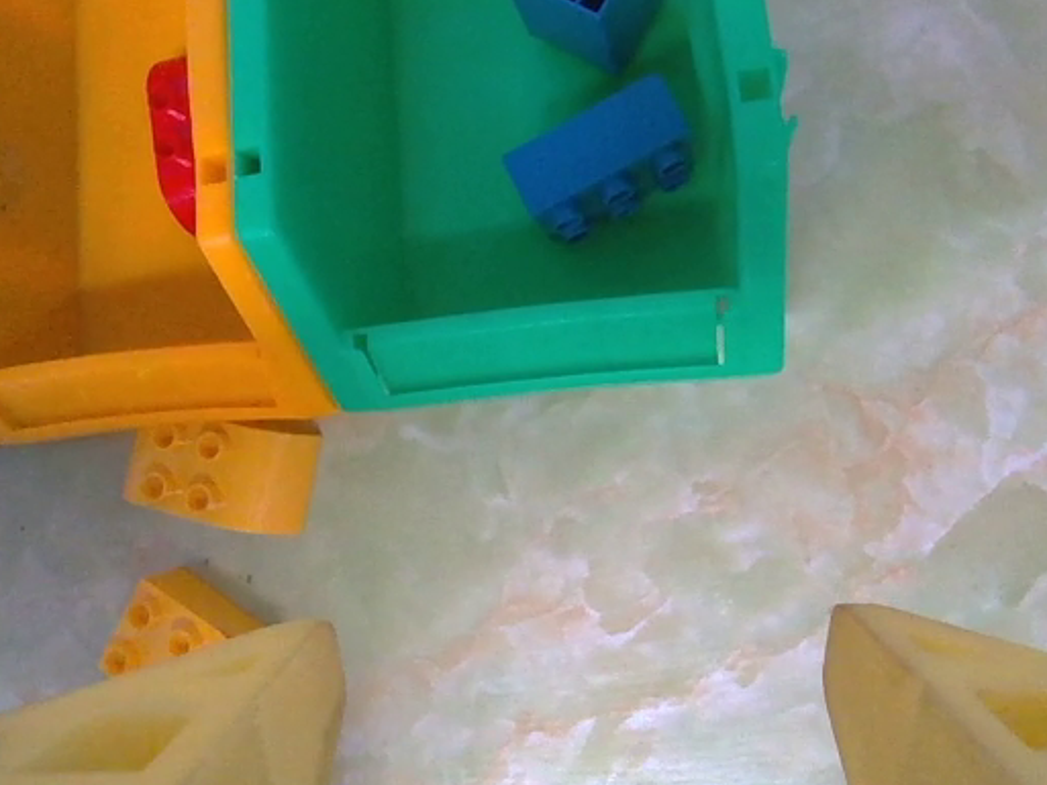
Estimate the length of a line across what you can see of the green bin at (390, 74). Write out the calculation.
Actual span: about 12.1 cm
Edges: (232, 132), (781, 111)
Span in the image = sqrt((781 - 232)^2 + (132 - 111)^2) = 549 px
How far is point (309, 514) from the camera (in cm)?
25.5
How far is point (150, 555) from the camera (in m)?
0.27
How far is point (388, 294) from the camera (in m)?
0.23
